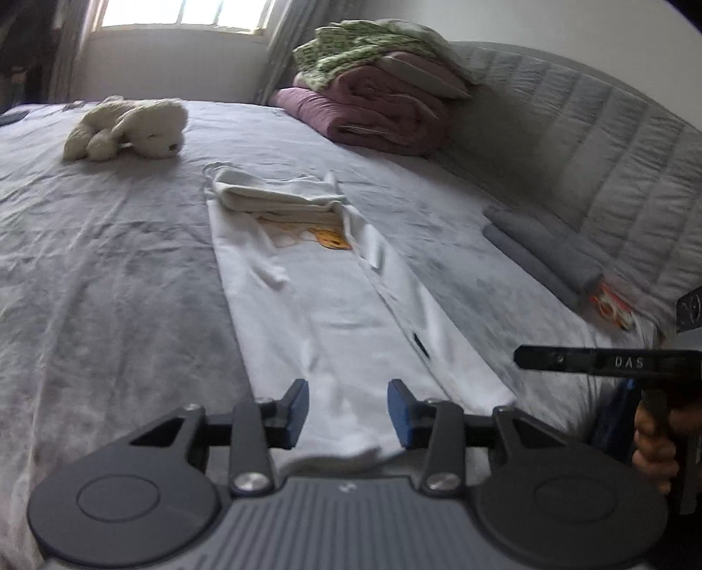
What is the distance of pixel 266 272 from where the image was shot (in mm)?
305

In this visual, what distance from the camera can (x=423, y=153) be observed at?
3.847 ft

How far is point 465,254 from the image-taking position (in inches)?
20.99

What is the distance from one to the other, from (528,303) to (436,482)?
1.582ft

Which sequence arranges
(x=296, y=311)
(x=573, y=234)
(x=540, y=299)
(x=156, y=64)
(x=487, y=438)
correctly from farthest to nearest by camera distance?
(x=156, y=64)
(x=573, y=234)
(x=540, y=299)
(x=296, y=311)
(x=487, y=438)

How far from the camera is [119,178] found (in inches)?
15.65

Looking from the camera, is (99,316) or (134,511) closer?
(134,511)

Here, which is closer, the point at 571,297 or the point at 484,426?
the point at 484,426

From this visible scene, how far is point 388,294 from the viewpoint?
0.341 metres

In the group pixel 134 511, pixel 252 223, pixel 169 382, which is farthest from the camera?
pixel 252 223

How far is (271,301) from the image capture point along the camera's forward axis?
278 mm

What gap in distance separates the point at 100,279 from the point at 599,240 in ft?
3.423

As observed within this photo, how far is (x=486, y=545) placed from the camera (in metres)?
0.041

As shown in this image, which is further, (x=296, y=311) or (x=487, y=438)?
(x=296, y=311)

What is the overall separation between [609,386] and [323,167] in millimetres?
694

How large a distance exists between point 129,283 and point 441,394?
28.7 cm

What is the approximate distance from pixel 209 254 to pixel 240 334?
0.125 meters

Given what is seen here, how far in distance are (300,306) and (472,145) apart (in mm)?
1117

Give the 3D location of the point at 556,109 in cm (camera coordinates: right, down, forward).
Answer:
(70.1, -66.5, 77.4)

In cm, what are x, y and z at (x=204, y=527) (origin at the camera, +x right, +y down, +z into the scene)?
(-2.5, 3.8, 4.4)

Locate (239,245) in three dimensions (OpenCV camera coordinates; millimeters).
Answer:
(-112, -67, 328)

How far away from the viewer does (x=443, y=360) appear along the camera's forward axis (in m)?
0.289

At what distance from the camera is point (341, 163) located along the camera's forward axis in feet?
2.479
